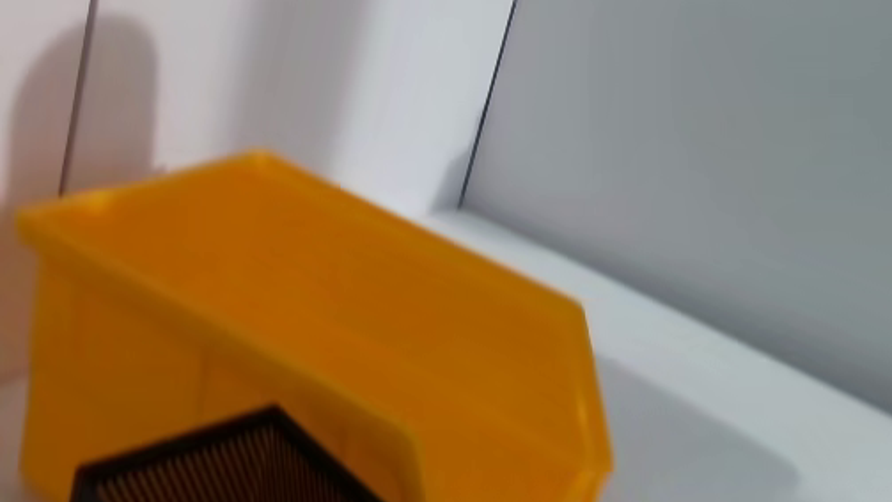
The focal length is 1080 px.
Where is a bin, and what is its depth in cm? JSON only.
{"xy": [219, 290], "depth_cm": 51.1}
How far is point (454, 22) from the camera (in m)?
0.776
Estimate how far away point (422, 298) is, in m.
0.496
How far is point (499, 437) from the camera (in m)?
0.480
